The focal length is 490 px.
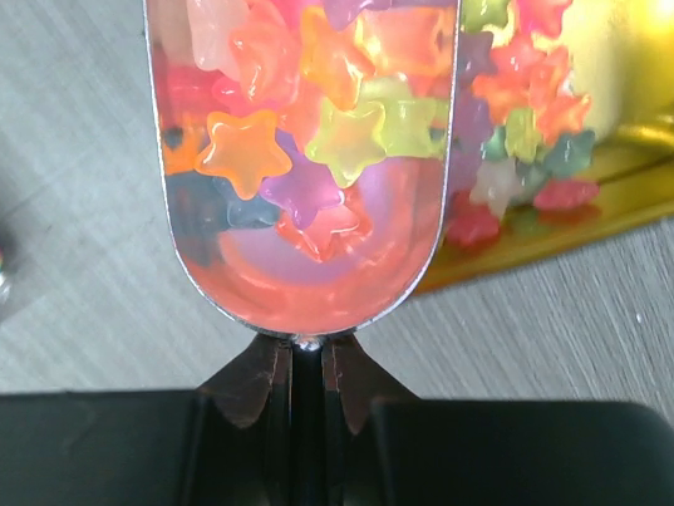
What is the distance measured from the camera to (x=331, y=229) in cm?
10.6

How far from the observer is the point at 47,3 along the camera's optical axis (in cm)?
16.5

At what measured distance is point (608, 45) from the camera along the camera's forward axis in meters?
0.19

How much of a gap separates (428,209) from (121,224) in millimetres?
135

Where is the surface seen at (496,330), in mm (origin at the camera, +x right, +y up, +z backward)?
(74, -36, -230)

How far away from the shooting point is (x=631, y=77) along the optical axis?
19.8 centimetres

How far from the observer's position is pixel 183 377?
0.22 m

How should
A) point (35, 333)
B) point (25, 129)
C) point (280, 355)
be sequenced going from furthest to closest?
point (35, 333) > point (25, 129) > point (280, 355)

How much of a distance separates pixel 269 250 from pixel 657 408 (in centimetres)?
24.9

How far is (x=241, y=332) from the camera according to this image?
214mm

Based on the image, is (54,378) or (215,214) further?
(54,378)

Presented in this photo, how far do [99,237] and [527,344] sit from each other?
0.20 meters

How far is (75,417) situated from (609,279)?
24.2cm

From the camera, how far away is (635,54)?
0.20 m

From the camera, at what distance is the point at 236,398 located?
0.08m

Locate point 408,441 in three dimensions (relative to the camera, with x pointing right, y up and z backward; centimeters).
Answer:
(0.5, -1.3, -3.4)

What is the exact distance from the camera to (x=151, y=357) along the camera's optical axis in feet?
0.70

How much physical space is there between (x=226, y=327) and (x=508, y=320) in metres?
0.13

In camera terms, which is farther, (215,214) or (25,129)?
(25,129)

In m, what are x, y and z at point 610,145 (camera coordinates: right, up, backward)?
(0.111, 0.044, -0.204)

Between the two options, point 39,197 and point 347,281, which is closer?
point 347,281

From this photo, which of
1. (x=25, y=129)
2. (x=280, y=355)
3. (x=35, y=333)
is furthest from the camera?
(x=35, y=333)
